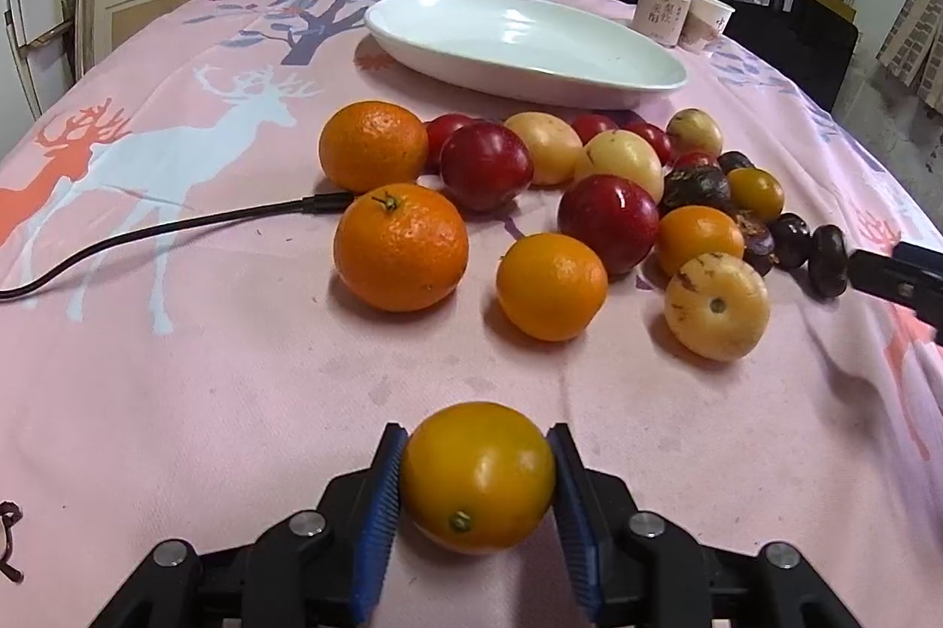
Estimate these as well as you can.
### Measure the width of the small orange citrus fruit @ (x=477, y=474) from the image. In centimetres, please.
Approx. 3 centimetres

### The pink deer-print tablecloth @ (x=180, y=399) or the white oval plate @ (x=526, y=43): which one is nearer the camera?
The pink deer-print tablecloth

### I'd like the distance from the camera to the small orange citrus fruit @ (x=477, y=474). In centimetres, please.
Approx. 9 centimetres

